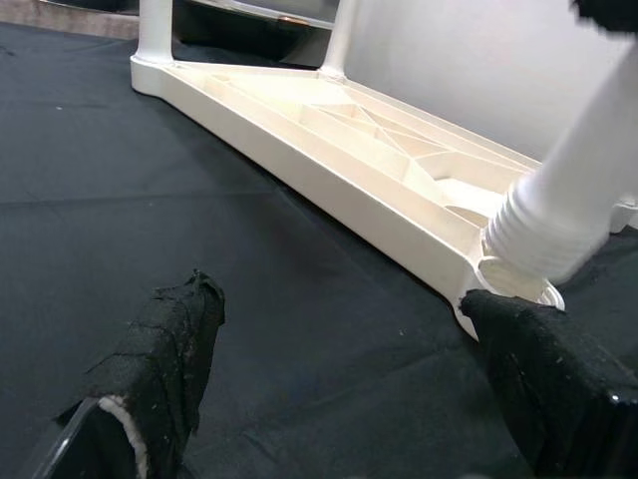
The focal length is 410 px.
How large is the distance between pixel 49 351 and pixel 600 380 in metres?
0.218

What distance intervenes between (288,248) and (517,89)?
22.20 inches

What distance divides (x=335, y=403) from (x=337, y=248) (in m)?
0.141

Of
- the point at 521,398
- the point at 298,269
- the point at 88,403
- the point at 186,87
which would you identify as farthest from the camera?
the point at 186,87

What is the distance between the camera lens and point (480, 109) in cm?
71.6

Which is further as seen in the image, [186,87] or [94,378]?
[186,87]

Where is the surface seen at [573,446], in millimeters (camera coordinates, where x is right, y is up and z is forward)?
(41, -33, 64)

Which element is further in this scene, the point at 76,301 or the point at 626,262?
the point at 626,262

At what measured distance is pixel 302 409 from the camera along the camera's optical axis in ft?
0.639

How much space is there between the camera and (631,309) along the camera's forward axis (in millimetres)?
340

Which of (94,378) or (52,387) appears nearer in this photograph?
(94,378)

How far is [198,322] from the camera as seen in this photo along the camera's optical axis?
0.084 m

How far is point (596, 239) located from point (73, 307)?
28.1cm

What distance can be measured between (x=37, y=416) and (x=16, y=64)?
21.23 inches

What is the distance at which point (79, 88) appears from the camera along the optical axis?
49.3 cm

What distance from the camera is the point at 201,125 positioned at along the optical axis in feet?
1.546

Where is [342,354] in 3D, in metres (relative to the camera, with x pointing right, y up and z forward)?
(0.012, -0.065, 0.230)

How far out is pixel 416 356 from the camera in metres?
0.241

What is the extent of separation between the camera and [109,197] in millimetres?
311

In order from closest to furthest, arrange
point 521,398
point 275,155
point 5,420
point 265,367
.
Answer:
point 521,398
point 5,420
point 265,367
point 275,155

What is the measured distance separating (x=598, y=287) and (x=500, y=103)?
1.428ft

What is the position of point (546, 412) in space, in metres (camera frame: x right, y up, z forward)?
(0.040, -0.030, 0.070)

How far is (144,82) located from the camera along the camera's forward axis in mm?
514
